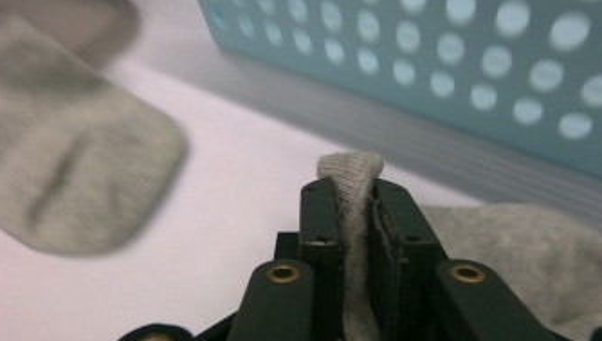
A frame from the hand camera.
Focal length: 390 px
Give me the direct distance from the blue basket at (478, 51) to pixel (51, 213). 0.159 m
If I drew a straight line from pixel (500, 118) to pixel (94, 199), how long would it be? 0.149 m
Is it more than 0.18 m from the camera to pixel (557, 89)? (yes/no) No
I want to know how far the blue basket at (478, 51) is from the camera. 0.124 m
Looking at this photo, what's the depth of pixel (401, 183)? 0.145 m
Pixel (94, 199) is less than 0.07 m from camera, true? (yes/no) No
Which lies at the greater depth: pixel (500, 118) or pixel (15, 58)? Pixel (15, 58)
I'd like the distance from the camera to pixel (51, 213). 0.146 m
